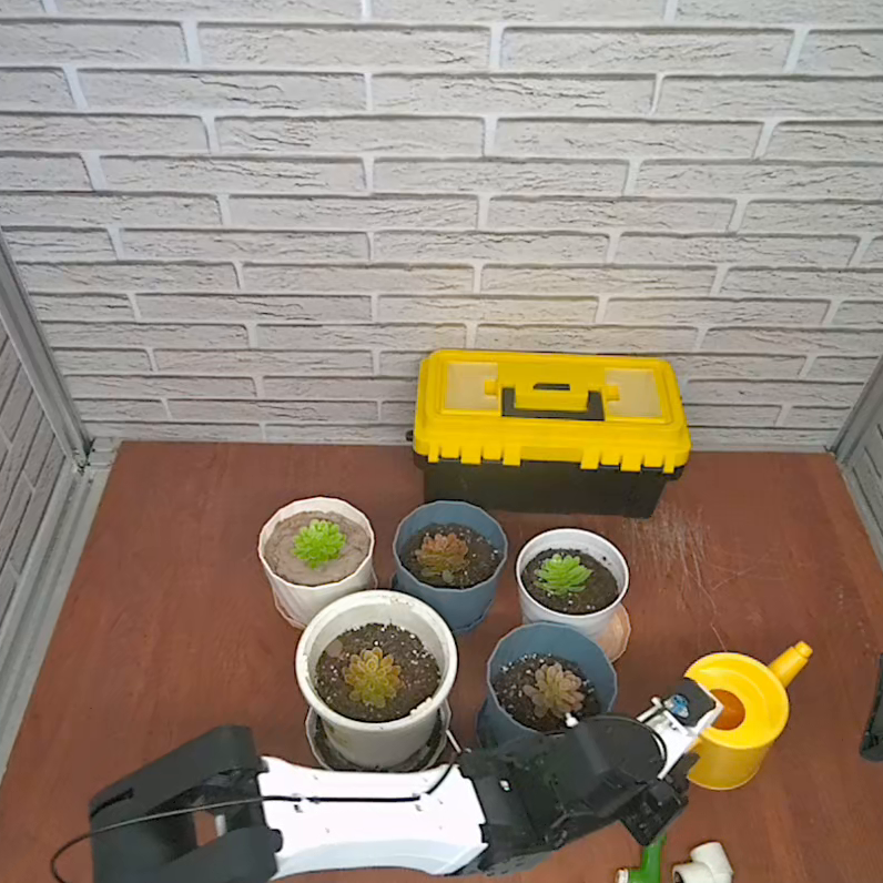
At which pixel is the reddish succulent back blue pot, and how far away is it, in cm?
(442, 555), 96.4 cm
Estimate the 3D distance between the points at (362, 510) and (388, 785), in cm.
48.5
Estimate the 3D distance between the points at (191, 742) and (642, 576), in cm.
74.6
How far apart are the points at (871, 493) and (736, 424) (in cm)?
22.1
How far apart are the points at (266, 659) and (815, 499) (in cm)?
83.7
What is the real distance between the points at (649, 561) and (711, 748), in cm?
39.7
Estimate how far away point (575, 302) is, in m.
1.08
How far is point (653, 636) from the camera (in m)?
1.03
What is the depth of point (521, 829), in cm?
59.1
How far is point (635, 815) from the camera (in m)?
0.68
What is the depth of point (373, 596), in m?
0.89
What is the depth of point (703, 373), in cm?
115.4
